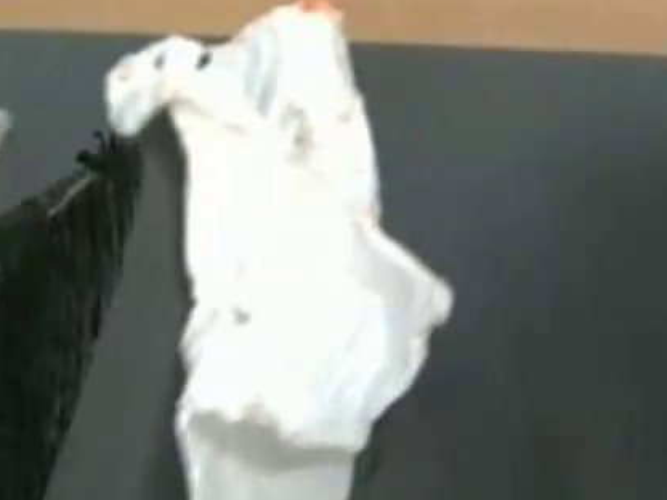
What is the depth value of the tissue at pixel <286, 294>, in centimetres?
19.7 cm
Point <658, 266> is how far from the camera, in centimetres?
23.6 cm
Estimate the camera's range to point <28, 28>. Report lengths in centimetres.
29.7 cm
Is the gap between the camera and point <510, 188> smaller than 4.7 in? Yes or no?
no
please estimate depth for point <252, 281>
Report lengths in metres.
0.200 m
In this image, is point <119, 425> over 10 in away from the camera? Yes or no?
no
